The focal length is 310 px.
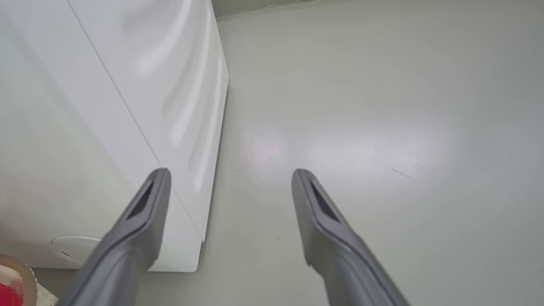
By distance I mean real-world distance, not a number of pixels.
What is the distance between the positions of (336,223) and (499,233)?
0.41m

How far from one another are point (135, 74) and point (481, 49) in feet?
2.18

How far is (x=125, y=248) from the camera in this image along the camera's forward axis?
0.07 meters

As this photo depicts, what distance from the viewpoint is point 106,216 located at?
0.841 ft

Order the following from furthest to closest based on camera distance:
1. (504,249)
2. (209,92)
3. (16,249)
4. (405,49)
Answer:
(405,49), (209,92), (504,249), (16,249)

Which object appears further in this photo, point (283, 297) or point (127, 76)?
point (283, 297)

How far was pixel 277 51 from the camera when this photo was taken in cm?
71.9

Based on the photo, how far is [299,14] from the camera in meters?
0.82

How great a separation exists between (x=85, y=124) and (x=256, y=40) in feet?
2.12

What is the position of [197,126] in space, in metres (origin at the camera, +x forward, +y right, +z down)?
(0.404, -0.100, -0.036)

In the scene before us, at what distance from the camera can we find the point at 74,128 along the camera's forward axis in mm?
173

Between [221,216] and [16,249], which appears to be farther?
[221,216]

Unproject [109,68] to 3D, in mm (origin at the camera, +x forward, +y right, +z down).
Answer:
(202, -117, -61)

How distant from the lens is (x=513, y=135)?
0.50 m

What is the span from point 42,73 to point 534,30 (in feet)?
2.75

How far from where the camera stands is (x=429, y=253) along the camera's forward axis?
39.6 centimetres

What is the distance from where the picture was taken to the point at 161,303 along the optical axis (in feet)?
1.24

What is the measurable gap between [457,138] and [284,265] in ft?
1.06

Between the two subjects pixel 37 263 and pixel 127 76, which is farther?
pixel 37 263

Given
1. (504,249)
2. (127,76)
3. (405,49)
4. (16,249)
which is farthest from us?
(405,49)

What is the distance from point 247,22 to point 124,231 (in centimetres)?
85.5

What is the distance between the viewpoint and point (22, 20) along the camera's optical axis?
5.02 inches

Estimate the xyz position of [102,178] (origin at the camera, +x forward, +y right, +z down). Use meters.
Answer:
(0.214, -0.126, 0.020)
